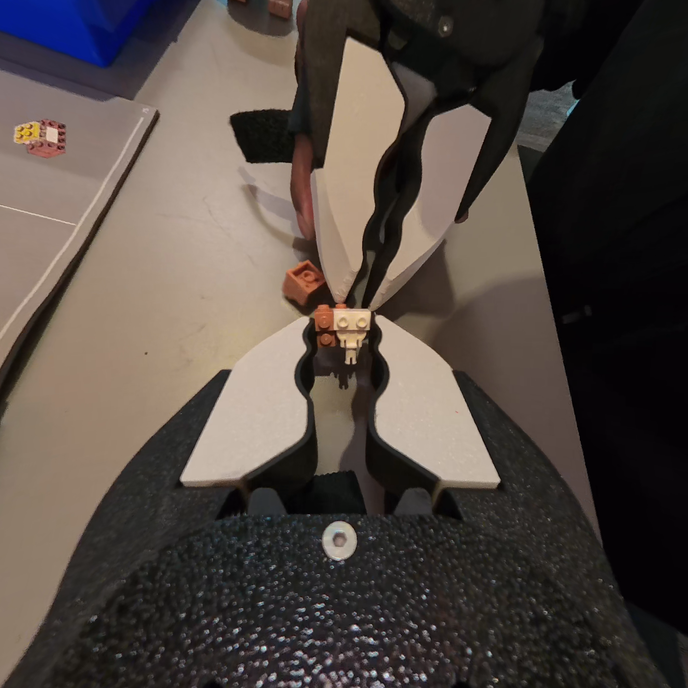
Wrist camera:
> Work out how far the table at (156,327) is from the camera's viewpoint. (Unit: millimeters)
About 143 millimeters
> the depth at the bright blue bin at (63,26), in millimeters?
About 162 millimeters
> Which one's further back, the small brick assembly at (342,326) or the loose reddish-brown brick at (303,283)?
The loose reddish-brown brick
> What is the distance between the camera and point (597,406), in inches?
About 7.1 inches
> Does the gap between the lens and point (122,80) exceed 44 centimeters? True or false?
False
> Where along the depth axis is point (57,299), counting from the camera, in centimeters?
About 13.7 centimeters
